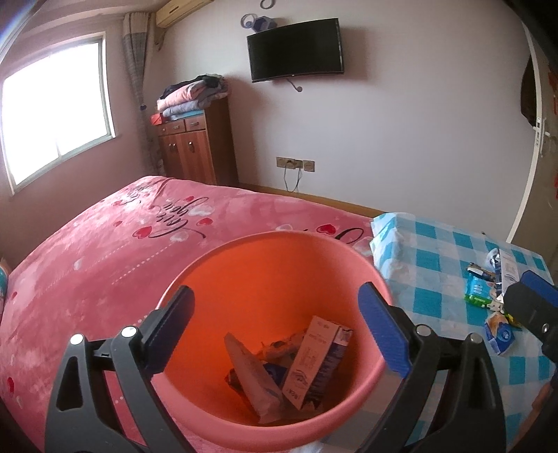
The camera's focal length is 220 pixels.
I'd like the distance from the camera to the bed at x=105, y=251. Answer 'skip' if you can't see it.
0.627 metres
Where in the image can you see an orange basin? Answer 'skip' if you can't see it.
x=279, y=265
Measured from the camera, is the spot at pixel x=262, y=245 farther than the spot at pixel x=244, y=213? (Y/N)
N
